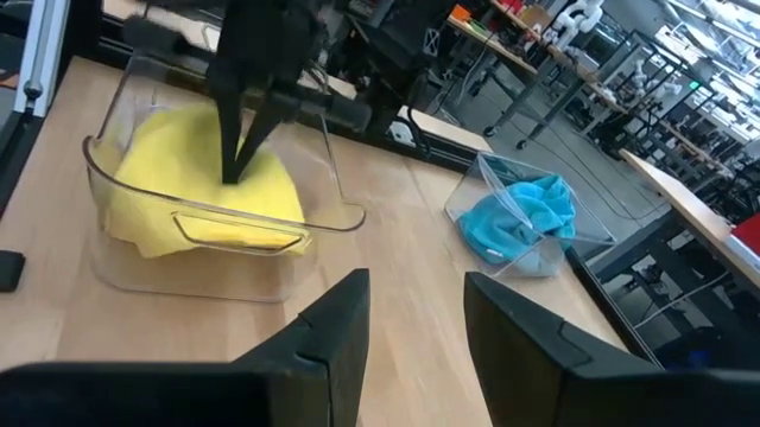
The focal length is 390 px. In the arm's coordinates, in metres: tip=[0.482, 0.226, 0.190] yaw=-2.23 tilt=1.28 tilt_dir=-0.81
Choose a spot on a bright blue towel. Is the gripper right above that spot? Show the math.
Bright blue towel: at (500, 237)
Spot straight below the gripper: below the picture
Offset right in the picture: about 0.253 m
Offset up in the picture: about 0.311 m
Picture right, in the arm's axes = (cos(yaw), sin(yaw)) = (cos(-2.23), sin(-2.23)) = (-0.612, -0.790)
Picture up, in the arm's axes = (-sin(yaw), cos(yaw)) = (0.790, -0.612)
Move = offset right * picture right + offset up * picture up = 0.253 * (-0.612, -0.790) + 0.311 * (0.790, -0.612) = (0.091, -0.390) m
Goal = tip + move = (0.482, 0.226) + (0.091, -0.390) = (0.573, -0.164) m
Length of the move = sqrt(0.091^2 + (-0.390)^2) = 0.400 m
Lined up (within 0.02 m)? 0.400 >= 0.02, so no
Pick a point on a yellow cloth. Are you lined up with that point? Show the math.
Yellow cloth: at (170, 166)
Spot straight below the gripper: below the picture
Offset right in the picture: about -0.117 m
Offset up in the picture: about 0.161 m
Picture right, in the arm's axes = (cos(yaw), sin(yaw)) = (cos(-2.23), sin(-2.23)) = (-0.612, -0.790)
Picture up, in the arm's axes = (-sin(yaw), cos(yaw)) = (0.790, -0.612)
Move = offset right * picture right + offset up * picture up = -0.117 * (-0.612, -0.790) + 0.161 * (0.790, -0.612) = (0.199, -0.006) m
Goal = tip + move = (0.482, 0.226) + (0.199, -0.006) = (0.681, 0.220) m
Length of the move = sqrt(0.199^2 + (-0.006)^2) = 0.199 m
Lined up (within 0.02 m)? 0.199 >= 0.02, so no
